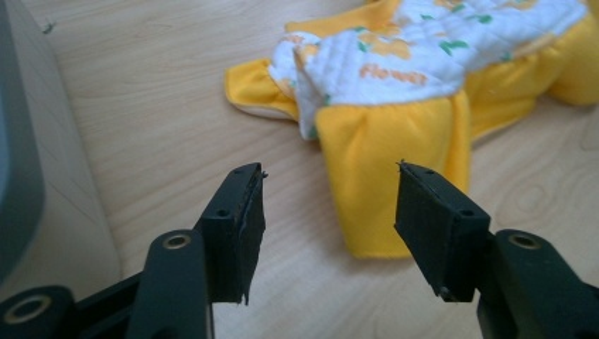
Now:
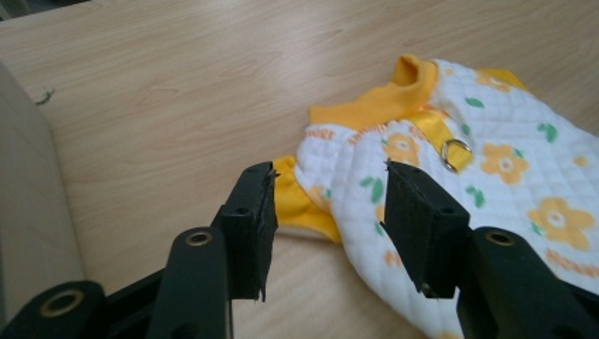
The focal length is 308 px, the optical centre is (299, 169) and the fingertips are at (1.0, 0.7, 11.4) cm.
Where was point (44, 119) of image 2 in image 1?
[50, 46]
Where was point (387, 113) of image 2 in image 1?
[352, 26]
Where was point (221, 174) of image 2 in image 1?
[210, 93]
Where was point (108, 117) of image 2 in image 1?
[106, 46]
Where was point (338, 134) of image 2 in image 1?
[307, 40]
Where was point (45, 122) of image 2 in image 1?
[51, 48]
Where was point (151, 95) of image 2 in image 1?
[147, 29]
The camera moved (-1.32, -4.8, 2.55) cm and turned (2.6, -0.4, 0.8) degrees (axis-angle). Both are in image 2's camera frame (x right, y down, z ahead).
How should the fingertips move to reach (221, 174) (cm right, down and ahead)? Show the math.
Same point in image 1: (210, 93)
Lens distortion: small
Without the rotation = (210, 93) rotated by (-2.6, 0.4, -0.8) degrees = (212, 109)
Disparity in y = 109 - 174 = -65 px
Pixels from centre = 109 - 169 = -60 px
Depth = (focal length * move down - pixels from centre * move ahead) / disparity = (308 * (-4.8) - (-60) * 2.55) / (-65) = (-1478.4 - (-153)) / (-65) = -1325.4 / (-65) = 20.4 cm
Right of the camera = (x - centre x) * depth / focal length = (221 - 299) * 20.4 / 308 = -5.2 cm
Down from the camera = (y - centre y) * depth / focal length = (174 - 169) * 20.4 / 308 = 0.3 cm
Offset = (right, down, depth) - fingertips = (-5.2, 0.3, 20.4) - (1.0, 0.7, 11.4) = (-6.2, -0.4, 9.0) cm
Between the fingers? no
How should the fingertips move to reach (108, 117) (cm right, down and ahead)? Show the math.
Same point in image 1: (106, 46)
Lens distortion: small
Without the rotation = (106, 46) rotated by (-2.6, 0.4, -0.8) degrees = (111, 65)
Disparity in y = 65 - 117 = -52 px
Pixels from centre = 65 - 169 = -104 px
Depth = (focal length * move down - pixels from centre * move ahead) / disparity = (308 * (-4.8) - (-104) * 2.55) / (-52) = (-1478.4 - (-265.2)) / (-52) = -1213.2 / (-52) = 23.3 cm
Right of the camera: about -14.7 cm
Down from the camera: about -4.0 cm
Offset = (right, down, depth) - fingertips = (-14.7, -4.0, 23.3) - (1.0, 0.7, 11.4) = (-15.7, -4.7, 11.9) cm
Between the fingers? no
